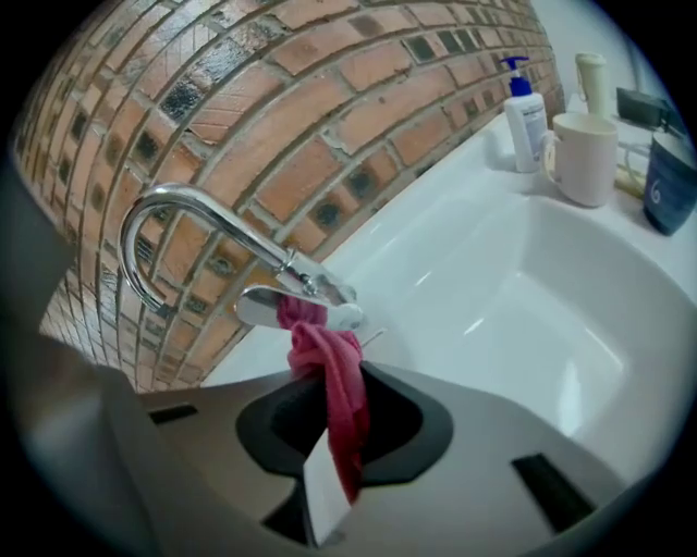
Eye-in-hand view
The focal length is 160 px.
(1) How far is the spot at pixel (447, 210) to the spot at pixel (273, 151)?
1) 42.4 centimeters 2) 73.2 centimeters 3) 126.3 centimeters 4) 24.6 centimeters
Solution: 4) 24.6 centimeters
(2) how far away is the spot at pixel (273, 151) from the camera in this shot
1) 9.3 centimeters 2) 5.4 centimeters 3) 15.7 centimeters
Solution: 3) 15.7 centimeters
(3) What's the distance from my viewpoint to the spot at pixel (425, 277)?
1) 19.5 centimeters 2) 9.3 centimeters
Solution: 1) 19.5 centimeters
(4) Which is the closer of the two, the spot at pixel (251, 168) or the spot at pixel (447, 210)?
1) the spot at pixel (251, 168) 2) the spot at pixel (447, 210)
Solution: 1) the spot at pixel (251, 168)
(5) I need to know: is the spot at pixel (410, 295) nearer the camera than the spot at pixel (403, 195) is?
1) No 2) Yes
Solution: 2) Yes
